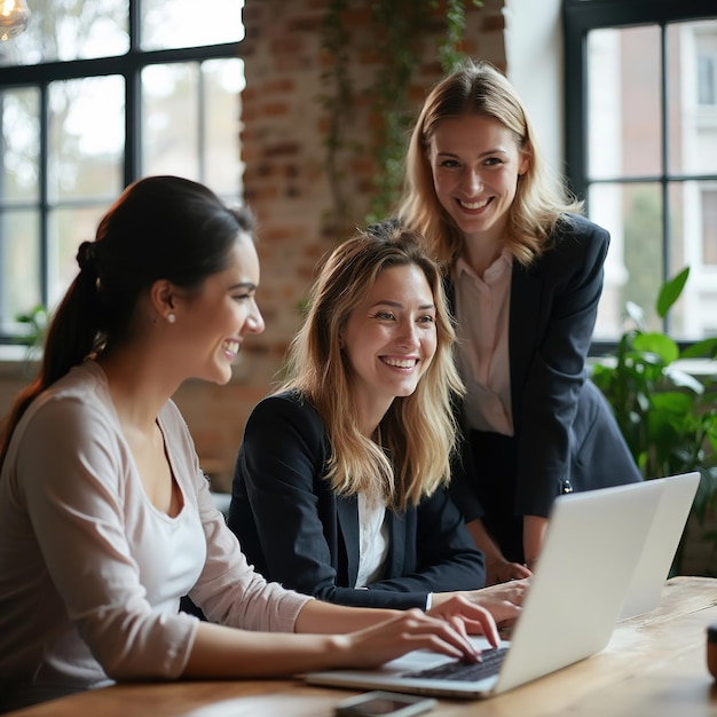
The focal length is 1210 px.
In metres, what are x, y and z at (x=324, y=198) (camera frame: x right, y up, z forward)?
(-0.12, 0.58, 4.42)

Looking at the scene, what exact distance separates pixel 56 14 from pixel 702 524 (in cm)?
365

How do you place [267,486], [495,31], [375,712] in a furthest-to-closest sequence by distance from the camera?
1. [495,31]
2. [267,486]
3. [375,712]

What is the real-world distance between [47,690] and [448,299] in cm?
139

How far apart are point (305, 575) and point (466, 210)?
97 cm

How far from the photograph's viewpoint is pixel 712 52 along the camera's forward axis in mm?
4199

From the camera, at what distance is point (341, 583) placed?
228 cm

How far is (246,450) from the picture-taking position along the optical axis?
2281 mm

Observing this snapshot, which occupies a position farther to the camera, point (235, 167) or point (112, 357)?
point (235, 167)

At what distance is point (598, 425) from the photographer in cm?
284

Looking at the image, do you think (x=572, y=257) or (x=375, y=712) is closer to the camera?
(x=375, y=712)

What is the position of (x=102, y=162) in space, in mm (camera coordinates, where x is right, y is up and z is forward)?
(-1177, 903, 5562)

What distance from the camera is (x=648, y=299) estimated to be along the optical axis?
432 centimetres

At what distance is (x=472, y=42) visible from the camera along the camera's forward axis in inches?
159

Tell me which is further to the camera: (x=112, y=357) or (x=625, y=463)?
(x=625, y=463)

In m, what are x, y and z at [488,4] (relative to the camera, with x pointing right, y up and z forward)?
(0.43, 1.17, 4.01)

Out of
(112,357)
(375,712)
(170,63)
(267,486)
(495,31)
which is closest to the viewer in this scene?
(375,712)

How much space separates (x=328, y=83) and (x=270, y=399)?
2.32 meters

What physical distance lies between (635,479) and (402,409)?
0.70 metres

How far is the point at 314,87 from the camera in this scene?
4406 mm

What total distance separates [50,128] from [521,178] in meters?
3.49

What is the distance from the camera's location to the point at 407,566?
2.40 metres

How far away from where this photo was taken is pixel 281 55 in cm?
447
